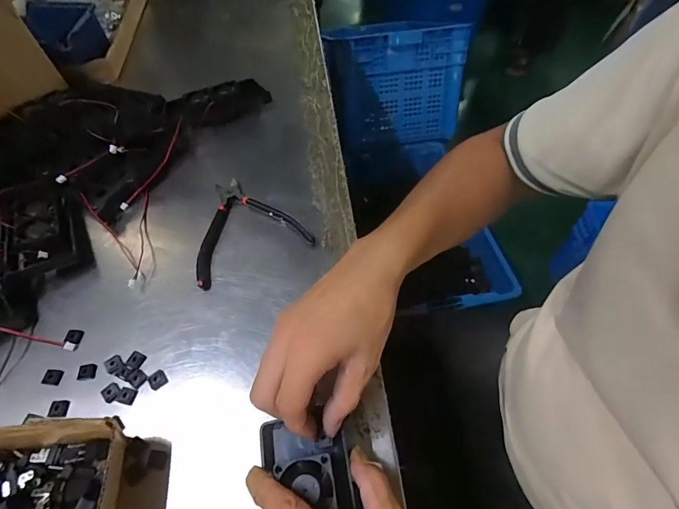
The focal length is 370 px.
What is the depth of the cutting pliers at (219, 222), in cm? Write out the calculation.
Edge pixels: (197, 285), (314, 236)
Real size across the line of sight: about 14.3 cm
Size in the image = sqrt((314 - 197)^2 + (285 - 236)^2) = 127 px
Distance from the camera = focal length * real size / size in the image = 370 * 14.3 / 127 = 41.7 cm
